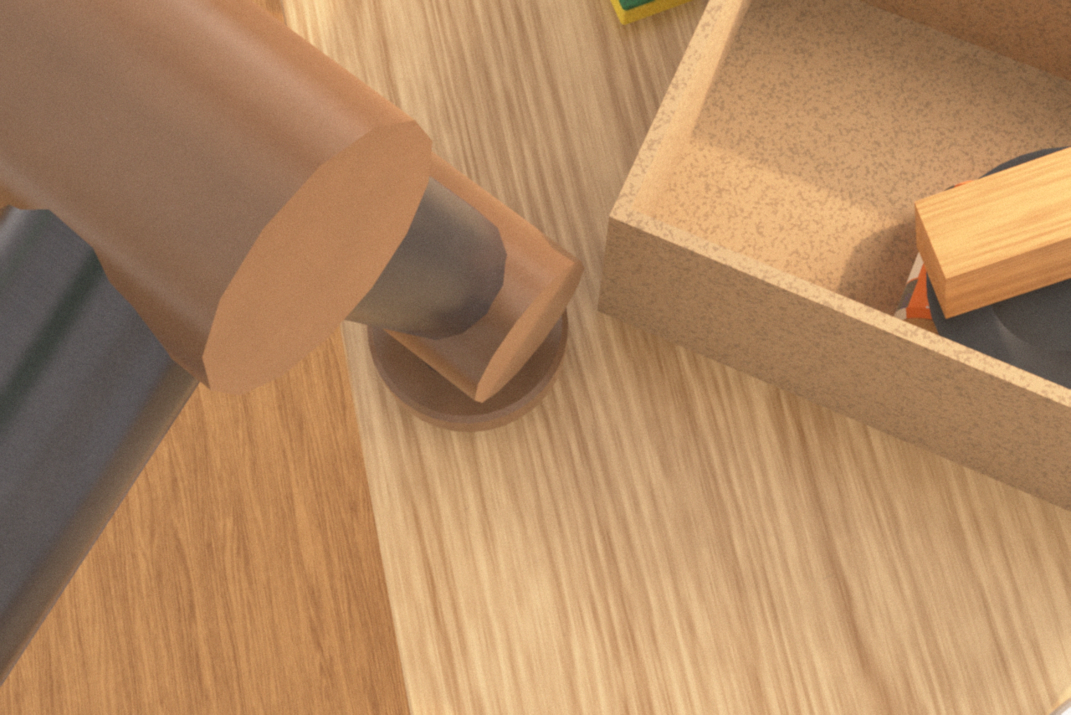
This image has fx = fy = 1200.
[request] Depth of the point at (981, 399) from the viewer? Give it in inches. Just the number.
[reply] 26.0
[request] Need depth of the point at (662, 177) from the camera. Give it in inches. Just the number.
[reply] 29.9
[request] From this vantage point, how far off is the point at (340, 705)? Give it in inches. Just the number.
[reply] 55.5
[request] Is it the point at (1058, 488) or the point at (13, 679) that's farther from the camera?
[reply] point at (13, 679)
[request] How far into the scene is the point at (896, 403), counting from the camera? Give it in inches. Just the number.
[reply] 28.6
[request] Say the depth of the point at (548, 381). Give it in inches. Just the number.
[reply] 30.2
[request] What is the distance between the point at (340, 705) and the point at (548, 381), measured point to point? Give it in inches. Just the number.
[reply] 31.1
